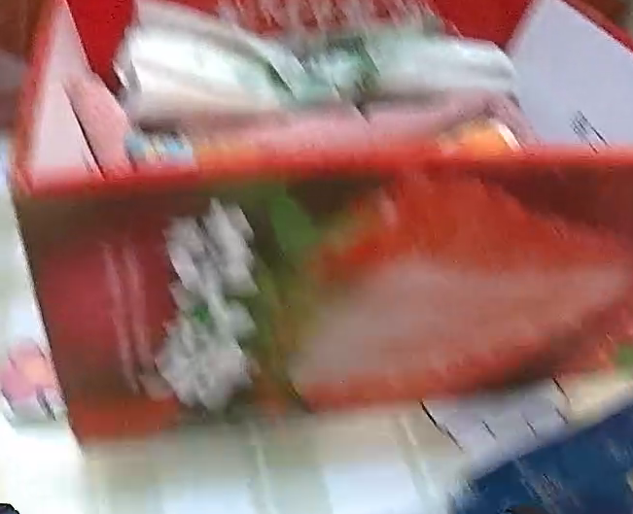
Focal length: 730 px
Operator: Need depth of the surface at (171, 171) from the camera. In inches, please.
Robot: Close to 8.2 in.
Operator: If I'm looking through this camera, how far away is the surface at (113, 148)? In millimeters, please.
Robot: I'd estimate 329 mm.
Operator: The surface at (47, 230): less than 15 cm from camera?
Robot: no
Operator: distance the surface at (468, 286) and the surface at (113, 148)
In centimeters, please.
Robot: 17.7 cm or so.
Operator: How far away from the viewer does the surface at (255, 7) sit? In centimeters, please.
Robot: About 39.4 cm.
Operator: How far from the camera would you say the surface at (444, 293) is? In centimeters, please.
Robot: Close to 26.0 cm.
